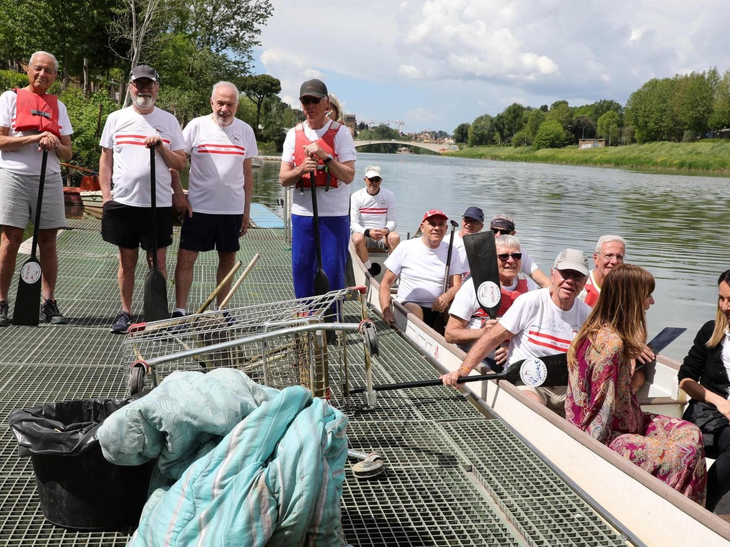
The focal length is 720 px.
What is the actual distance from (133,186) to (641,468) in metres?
3.63

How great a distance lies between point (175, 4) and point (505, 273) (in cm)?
2717

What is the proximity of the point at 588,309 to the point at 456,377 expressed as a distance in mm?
843

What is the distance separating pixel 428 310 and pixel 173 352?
3101 mm

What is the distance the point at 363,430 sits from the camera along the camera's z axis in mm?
3701

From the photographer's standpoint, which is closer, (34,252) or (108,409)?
(108,409)

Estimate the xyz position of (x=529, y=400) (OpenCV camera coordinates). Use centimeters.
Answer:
(80, 62, 360)

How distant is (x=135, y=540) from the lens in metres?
2.07

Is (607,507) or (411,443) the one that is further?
(411,443)

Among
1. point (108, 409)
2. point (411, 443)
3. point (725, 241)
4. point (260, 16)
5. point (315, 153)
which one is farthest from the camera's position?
point (260, 16)

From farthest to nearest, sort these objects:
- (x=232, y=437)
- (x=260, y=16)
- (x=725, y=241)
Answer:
(x=260, y=16) → (x=725, y=241) → (x=232, y=437)

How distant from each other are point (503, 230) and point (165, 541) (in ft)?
14.9

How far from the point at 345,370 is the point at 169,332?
838 mm

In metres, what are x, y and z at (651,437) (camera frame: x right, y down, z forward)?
(1.24, 0.72, 3.23)

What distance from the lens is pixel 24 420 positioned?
7.93ft

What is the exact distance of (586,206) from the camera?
27620 mm

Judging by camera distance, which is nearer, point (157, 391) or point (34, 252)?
point (157, 391)

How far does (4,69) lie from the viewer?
3612 cm

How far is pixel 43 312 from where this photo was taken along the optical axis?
216 inches

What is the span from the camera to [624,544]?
2.77m

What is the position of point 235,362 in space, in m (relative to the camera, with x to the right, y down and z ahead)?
(-0.56, 0.39, 3.10)

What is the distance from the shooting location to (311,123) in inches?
188

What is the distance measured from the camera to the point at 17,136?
16.1ft
